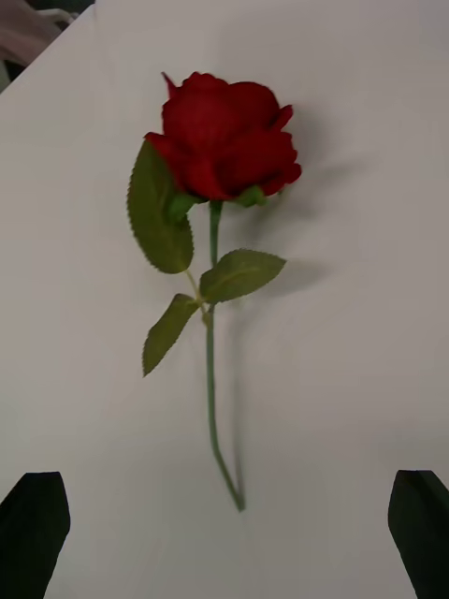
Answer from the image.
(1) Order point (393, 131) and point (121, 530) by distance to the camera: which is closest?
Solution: Point (393, 131)
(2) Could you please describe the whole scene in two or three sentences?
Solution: A red rose with a long green stem and a few green leaves lies on a pale, plain surface, casting soft shadows to its right. Two dark gripper tips come into view at the lower left and lower right. Beyond the edge of the surface, a blurry bit of background can be seen in the top left corner.
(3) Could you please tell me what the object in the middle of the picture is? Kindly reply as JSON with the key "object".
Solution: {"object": "red rose"}
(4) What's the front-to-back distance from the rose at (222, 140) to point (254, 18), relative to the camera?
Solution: 1.6 inches
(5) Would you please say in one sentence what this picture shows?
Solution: A single red rose with a green stem and three green leaves lies on a plain white surface, with dark gripper tips at the lower corners.
